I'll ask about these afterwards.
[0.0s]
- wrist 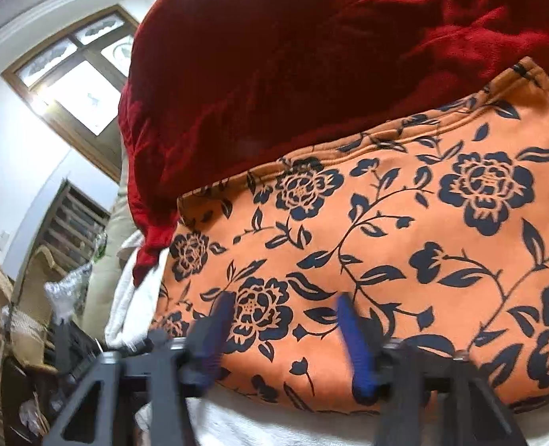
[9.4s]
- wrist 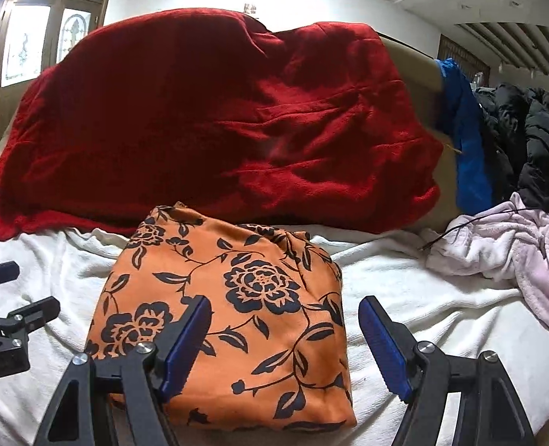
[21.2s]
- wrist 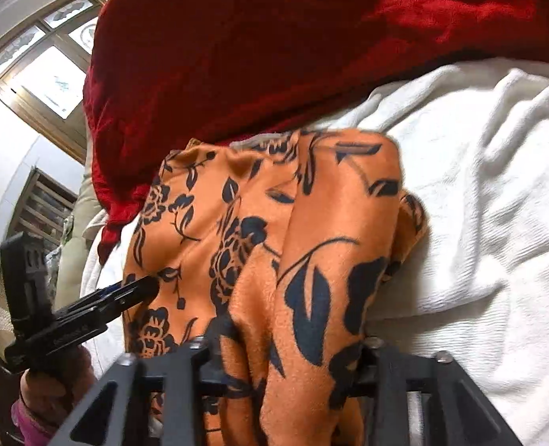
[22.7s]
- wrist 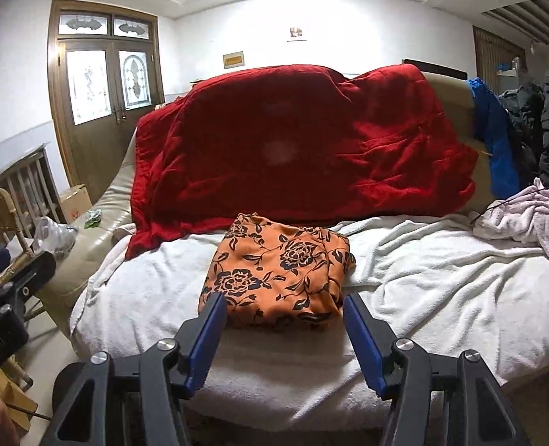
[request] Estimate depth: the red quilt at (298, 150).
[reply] 707 millimetres
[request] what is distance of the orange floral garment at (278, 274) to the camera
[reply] 385 millimetres
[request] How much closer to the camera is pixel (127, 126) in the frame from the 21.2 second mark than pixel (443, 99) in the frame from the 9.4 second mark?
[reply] 115 millimetres
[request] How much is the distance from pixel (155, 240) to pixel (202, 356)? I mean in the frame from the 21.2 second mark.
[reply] 131 millimetres
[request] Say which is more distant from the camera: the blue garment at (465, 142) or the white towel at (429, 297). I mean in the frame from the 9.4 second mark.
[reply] the blue garment
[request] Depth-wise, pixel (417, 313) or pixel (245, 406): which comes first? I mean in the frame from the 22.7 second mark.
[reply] pixel (245, 406)
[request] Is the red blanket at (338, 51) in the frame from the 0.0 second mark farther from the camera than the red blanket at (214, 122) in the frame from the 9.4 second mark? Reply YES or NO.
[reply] NO
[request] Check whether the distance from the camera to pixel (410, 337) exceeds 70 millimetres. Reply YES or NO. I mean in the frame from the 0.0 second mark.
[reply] YES
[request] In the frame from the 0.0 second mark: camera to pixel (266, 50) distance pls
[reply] 341 millimetres
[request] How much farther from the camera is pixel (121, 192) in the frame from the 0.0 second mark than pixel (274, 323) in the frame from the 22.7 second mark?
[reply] 377 millimetres
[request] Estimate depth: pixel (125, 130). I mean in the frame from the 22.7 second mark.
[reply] 2767 millimetres
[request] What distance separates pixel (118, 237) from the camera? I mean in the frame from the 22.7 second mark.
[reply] 610 millimetres
